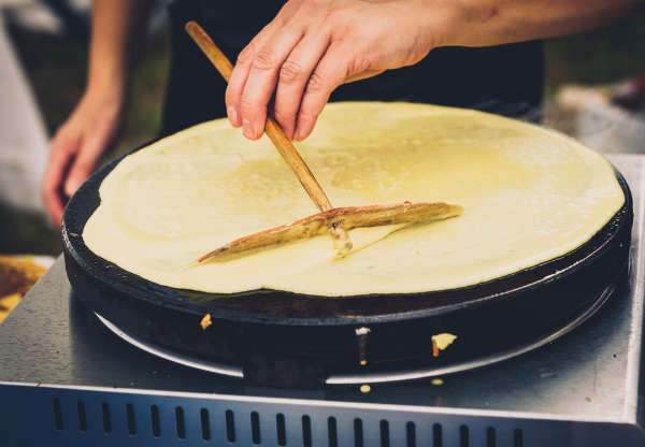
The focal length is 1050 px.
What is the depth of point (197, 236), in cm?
76.9
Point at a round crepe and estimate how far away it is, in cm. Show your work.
Location: (354, 167)
Opposite edges: (87, 222), (616, 188)
Size in the image = √((616 − 87)² + (222 − 188)²) = 530 px
Actual size ≈ 41.3 cm
Distance from the camera = focal length × actual size / size in the image = 1050 × 41.3 / 530 = 81.8 cm
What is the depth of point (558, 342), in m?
0.705
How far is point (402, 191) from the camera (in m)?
0.831
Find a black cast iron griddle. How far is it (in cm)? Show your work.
Location: (333, 322)
Opposite edges: (75, 297), (617, 284)
Size in the image = √((617 − 75)² + (297 − 284)²) = 542 px
Actual size ≈ 35.0 cm
Distance from the camera = focal length × actual size / size in the image = 1050 × 35.0 / 542 = 67.8 cm
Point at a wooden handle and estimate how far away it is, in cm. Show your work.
Location: (272, 132)
Opposite edges: (190, 20), (349, 246)
Size in the image = √((349 − 190)² + (246 − 20)²) = 276 px
Actual size ≈ 20.6 cm
Distance from the camera = focal length × actual size / size in the image = 1050 × 20.6 / 276 = 78.4 cm
